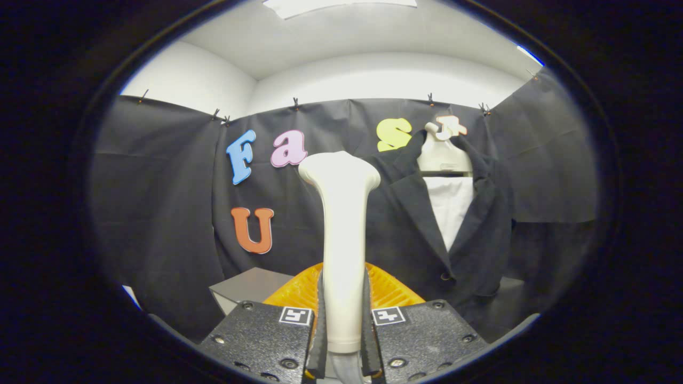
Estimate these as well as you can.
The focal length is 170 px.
Of the cream-white garment steamer at pixel <341, 223> and the pale mannequin torso at pixel <443, 154>, the one nearer the lens is the cream-white garment steamer.
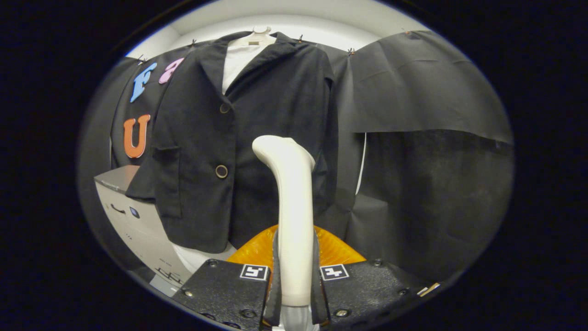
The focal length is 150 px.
Of the black jacket at pixel <238, 138> and the spot at pixel <379, 135>, the one nearer the lens is the black jacket at pixel <238, 138>.
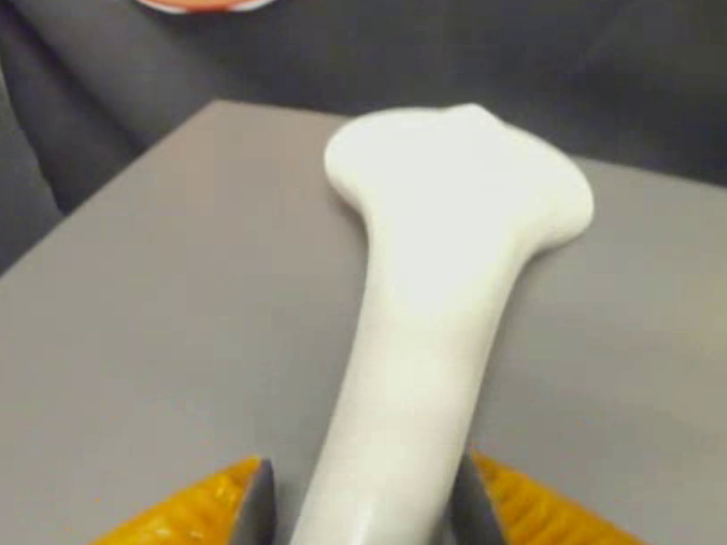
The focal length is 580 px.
Of the spot at pixel <556, 286> and the spot at pixel <458, 22>, the one nearer the lens is the spot at pixel <556, 286>.
